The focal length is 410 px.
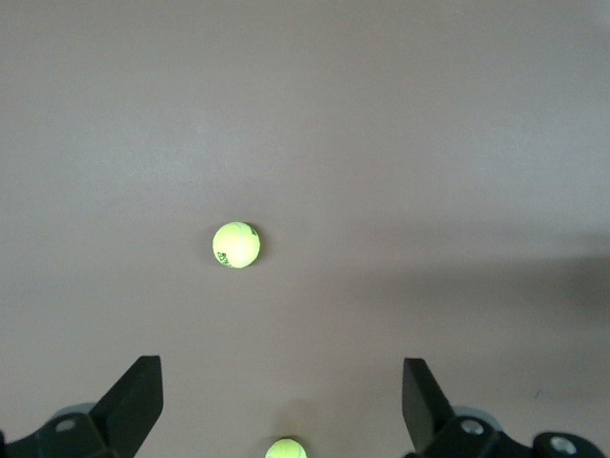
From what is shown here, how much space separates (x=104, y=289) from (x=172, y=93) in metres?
0.325

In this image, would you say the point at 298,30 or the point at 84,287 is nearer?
the point at 298,30

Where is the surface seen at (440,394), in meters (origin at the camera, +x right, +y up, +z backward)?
(0.041, -0.050, -0.124)

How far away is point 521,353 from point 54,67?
0.856 metres

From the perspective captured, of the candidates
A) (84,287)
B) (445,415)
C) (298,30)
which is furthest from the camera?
(84,287)

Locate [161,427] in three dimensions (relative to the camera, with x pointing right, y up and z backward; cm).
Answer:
(-23.7, -32.8, -67.4)

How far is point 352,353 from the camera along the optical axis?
0.657 metres

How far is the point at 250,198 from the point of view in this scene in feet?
2.079

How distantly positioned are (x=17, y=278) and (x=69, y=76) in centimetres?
32.7

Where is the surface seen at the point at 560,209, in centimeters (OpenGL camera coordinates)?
(40.0, 3.0, -63.3)

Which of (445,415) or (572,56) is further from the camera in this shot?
(572,56)

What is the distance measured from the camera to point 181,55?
61.3cm

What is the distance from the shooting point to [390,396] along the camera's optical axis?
66.4 centimetres

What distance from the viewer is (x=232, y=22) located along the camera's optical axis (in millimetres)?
608

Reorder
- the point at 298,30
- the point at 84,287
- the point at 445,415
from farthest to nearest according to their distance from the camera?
the point at 84,287, the point at 298,30, the point at 445,415

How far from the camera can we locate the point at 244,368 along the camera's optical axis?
662mm

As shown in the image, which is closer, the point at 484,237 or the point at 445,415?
the point at 445,415

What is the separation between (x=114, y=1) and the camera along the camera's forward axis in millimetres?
606

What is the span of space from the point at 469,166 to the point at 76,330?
673 mm

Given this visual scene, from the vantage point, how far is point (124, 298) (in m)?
0.651

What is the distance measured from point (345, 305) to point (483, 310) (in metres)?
0.221

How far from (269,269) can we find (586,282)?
504 millimetres

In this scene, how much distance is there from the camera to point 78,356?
2.168 ft
